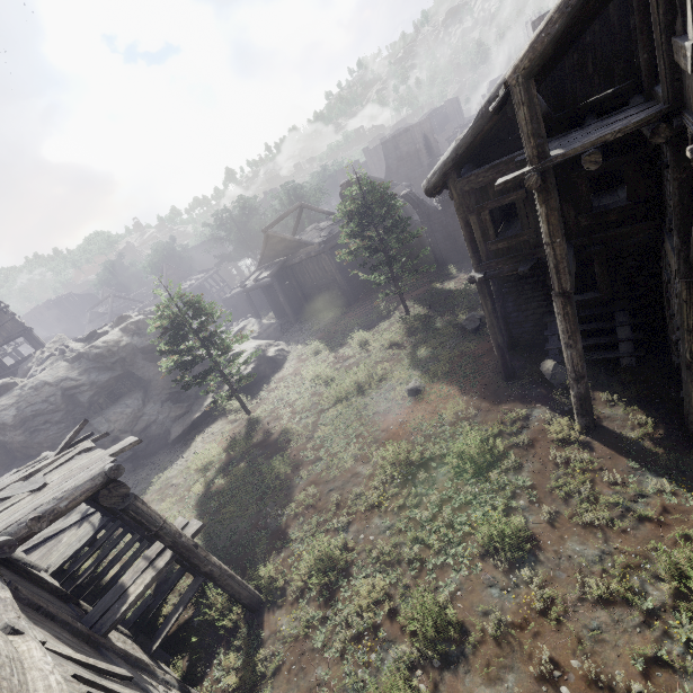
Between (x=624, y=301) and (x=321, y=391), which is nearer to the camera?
(x=624, y=301)

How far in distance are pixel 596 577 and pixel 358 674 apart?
5105 millimetres

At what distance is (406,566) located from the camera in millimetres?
8894

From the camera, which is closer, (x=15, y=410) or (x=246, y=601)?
(x=246, y=601)

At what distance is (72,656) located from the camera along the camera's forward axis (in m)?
5.10

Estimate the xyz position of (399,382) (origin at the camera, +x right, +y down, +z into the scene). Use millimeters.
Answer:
(2403, 1625, 16167)

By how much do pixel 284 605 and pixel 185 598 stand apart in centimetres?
304

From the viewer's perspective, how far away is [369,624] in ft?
26.4

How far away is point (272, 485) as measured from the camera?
13.7 metres

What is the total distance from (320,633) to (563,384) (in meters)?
10.2

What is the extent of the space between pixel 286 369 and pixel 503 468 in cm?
1577

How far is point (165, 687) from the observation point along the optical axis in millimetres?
6903

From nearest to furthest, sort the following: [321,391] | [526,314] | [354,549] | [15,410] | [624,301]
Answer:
[354,549] → [624,301] → [526,314] → [321,391] → [15,410]

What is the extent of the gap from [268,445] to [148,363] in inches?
457

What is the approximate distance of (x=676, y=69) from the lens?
18.2 feet

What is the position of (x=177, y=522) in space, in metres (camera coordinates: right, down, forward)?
(-4.32, 4.51, 9.26)

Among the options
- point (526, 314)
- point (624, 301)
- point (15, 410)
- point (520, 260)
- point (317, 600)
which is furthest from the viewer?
point (15, 410)

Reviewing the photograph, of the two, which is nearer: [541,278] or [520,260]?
[520,260]

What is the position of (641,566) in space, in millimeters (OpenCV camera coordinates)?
(5576, 4145, 6670)

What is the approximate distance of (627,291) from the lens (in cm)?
1188

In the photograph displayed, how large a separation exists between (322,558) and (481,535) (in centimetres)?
427

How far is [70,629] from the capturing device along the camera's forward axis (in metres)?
6.60

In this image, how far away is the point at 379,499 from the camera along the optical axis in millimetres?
10973
